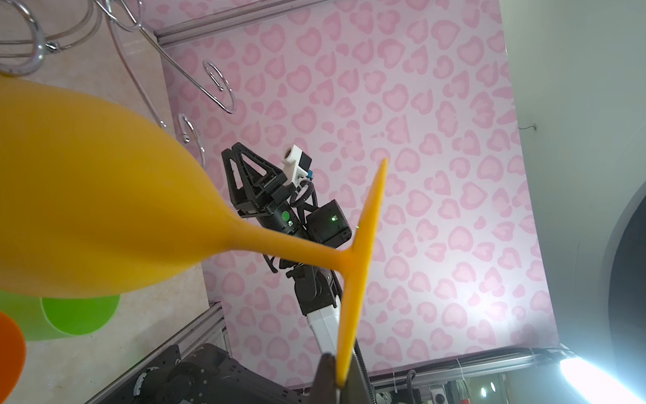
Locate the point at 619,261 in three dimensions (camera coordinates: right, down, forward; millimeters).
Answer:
(2023, 381, 1784)

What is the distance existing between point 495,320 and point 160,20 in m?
1.198

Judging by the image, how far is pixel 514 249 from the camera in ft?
2.475

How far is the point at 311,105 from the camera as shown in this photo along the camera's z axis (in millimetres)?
809

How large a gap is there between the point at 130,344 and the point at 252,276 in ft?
1.130

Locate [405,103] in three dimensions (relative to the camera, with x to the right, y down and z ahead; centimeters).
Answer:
(23.5, -25.9, 78.1)

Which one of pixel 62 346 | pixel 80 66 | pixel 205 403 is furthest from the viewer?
pixel 80 66

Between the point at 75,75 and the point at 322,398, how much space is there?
685mm

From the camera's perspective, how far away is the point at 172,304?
0.644m

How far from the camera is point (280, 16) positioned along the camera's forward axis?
2.646ft

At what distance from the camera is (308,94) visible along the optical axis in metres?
0.808

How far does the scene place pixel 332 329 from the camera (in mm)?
441

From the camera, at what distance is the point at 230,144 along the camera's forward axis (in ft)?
2.739

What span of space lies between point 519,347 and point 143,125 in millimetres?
966

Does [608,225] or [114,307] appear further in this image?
[608,225]

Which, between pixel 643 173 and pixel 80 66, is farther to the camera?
pixel 643 173

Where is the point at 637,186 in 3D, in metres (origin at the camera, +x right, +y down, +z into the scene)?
(1.812, -0.086, 1.513)

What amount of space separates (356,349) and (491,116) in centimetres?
67.6

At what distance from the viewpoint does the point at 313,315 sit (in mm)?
449

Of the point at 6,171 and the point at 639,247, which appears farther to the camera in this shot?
the point at 639,247

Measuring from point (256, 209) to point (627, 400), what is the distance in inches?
30.77

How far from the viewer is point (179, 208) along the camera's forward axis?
0.100 m

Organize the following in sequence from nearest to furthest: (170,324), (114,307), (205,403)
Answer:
(114,307)
(205,403)
(170,324)
